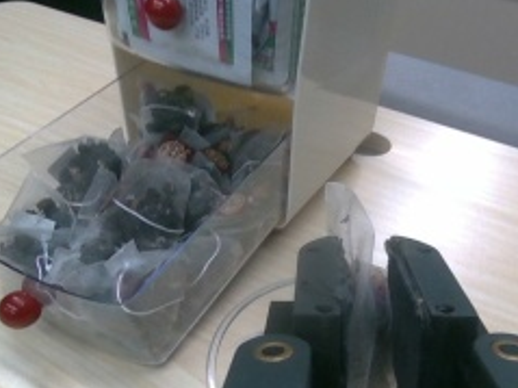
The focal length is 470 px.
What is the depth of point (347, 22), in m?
0.261
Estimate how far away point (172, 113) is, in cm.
27.9
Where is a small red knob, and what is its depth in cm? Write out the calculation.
Position in the image: (18, 304)
Edge pixels: (5, 295), (31, 321)
Span in the image = sqrt((31 - 5)**2 + (321 - 295)**2) = 37 px
True span ~ 1.6 cm
Depth = focal length * true span / span in the image = 470 * 1.6 / 37 = 20.3 cm
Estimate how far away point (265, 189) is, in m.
0.255
